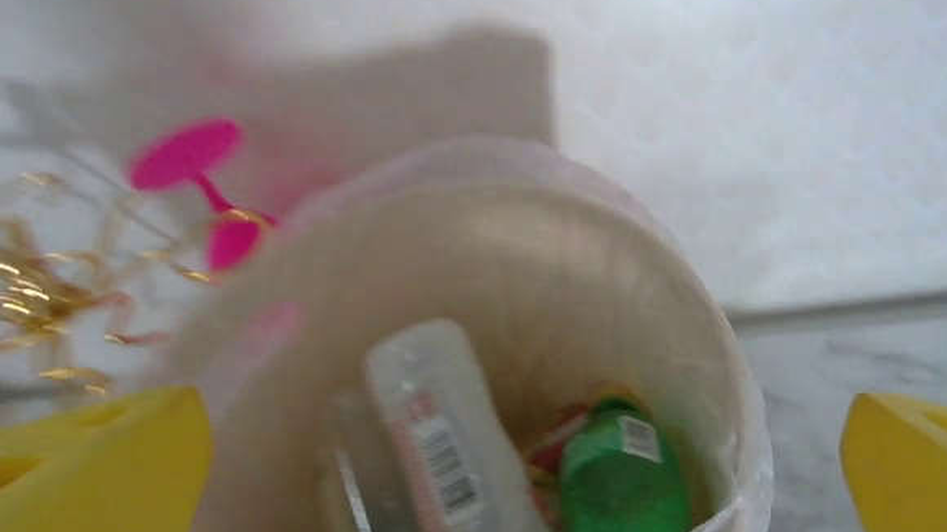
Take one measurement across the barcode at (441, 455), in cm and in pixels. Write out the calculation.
Actual size ≈ 4.3 cm
Edges: (428, 421), (463, 512)
Size in the image = √((463 - 428)² + (512 - 421)²) = 97 px
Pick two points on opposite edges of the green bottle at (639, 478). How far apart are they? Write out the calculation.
Actual size ≈ 5.6 cm
Edges: (562, 478), (681, 478)
Size in the image = 681 - 562 = 119 px
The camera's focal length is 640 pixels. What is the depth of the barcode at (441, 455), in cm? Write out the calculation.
Distance = focal length · actual size / size in the image = 640 · 4.3 / 97 = 28.4 cm
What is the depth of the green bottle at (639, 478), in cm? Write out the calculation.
Distance = focal length · actual size / size in the image = 640 · 5.6 / 119 = 30.1 cm
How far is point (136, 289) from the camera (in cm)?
59.5
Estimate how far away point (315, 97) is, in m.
0.458
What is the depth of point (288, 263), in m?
0.337
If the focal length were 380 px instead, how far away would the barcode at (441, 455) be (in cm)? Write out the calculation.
Distance = focal length · actual size / size in the image = 380 · 4.3 / 97 = 16.8 cm
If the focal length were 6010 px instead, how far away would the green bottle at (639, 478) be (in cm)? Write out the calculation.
Distance = focal length · actual size / size in the image = 6010 · 5.6 / 119 = 282.8 cm
